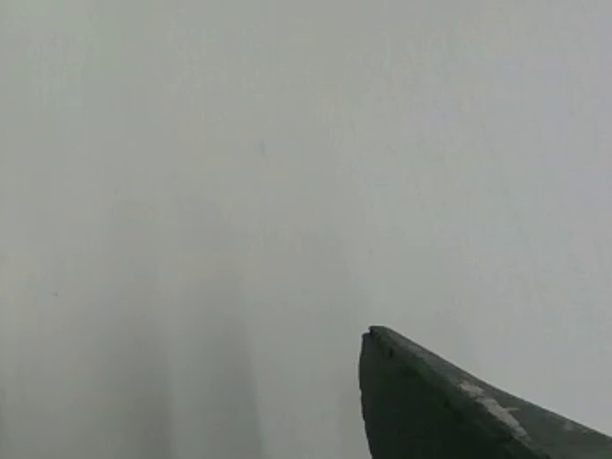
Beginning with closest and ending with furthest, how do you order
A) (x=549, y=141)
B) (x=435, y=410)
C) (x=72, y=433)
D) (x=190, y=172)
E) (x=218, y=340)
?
(x=435, y=410), (x=72, y=433), (x=218, y=340), (x=190, y=172), (x=549, y=141)

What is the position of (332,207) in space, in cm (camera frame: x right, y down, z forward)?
(0.7, -0.6, 23.1)

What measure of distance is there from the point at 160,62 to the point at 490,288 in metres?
0.12

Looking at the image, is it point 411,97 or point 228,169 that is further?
point 411,97

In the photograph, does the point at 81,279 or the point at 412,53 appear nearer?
the point at 81,279

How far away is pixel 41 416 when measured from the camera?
7.21 inches

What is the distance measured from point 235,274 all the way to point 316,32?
9.8cm

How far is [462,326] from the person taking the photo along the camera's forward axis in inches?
8.63

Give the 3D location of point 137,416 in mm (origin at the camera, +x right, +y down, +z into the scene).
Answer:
(-43, 48, 188)

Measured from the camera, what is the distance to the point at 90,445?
182 millimetres

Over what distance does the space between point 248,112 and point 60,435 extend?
11.7cm

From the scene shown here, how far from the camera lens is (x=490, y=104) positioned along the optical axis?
0.860 feet

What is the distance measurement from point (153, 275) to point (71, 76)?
0.255 feet

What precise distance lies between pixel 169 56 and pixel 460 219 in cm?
10.6

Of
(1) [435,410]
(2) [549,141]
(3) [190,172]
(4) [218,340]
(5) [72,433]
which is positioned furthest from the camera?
(2) [549,141]

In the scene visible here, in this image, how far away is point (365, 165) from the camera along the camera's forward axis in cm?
24.1

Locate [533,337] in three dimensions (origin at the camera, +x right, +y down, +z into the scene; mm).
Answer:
(60, 30, 222)

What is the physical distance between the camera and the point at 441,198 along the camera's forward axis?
0.24 meters

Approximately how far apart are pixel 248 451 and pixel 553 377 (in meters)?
0.08

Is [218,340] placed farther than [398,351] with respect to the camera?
Yes

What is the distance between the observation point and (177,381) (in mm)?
195

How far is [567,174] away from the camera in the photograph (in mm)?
253

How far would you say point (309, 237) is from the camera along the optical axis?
0.737 feet
